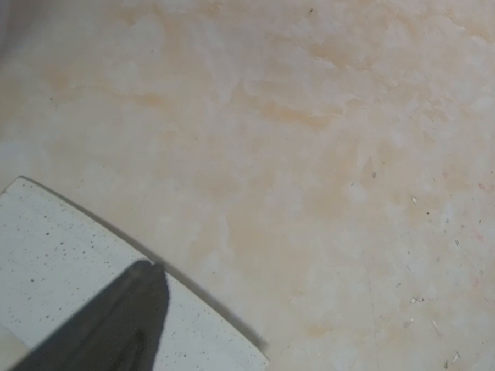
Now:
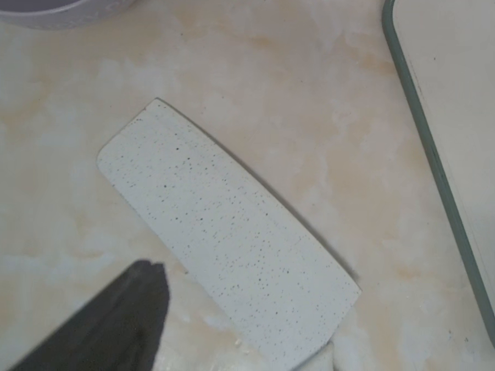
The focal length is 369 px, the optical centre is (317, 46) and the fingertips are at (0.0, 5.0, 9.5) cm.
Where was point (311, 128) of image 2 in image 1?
[208, 188]
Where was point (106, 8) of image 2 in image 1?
out of view
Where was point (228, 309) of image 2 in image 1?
out of view
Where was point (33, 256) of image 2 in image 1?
out of view
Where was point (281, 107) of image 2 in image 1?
[174, 170]
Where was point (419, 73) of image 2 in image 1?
[324, 117]
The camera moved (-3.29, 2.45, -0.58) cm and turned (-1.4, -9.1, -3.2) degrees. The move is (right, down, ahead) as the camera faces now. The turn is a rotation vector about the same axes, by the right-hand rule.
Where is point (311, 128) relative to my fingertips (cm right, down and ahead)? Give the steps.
In image 1: (208, 188)
Lens distortion: small
Without the rotation = (208, 188) rotated by (1.4, 9.1, 3.2) degrees = (263, 169)
Disparity in x = 263 − 311 = -48 px
Pixels from centre = 263 − 317 = -54 px
Depth = (focal length × move right − pixels from centre × move ahead) / disparity = (369 × (-3.29) − (-54) × (-0.58)) / (-48) = (-1214.01 − 31.32) / (-48) = -1245.33 / (-48) = 25.9 cm
Right of the camera ≈ -0.5 cm
Down from the camera ≈ 5.4 cm
Offset = (right, down, depth) − fingertips = (-0.5, 5.4, 25.9) − (0.0, 5.0, 9.5) = (-0.5, 0.4, 16.4) cm
Between the fingers? no
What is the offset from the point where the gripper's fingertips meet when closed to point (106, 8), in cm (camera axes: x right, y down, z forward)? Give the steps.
In image 1: out of view, so can't triangulate
Depth by eye ≈ 21.4 cm
Right of the camera = (x − centre x) × depth / focal length = (106 − 317) × 21.4 / 369 = -12.2 cm
Down from the camera = (y − centre y) × depth / focal length = (8 − 46) × 21.4 / 369 = -2.2 cm
Offset = (right, down, depth) − fingertips = (-12.2, -2.2, 21.4) − (0.0, 5.0, 9.5) = (-12.2, -7.2, 11.9) cm
Between the fingers? no
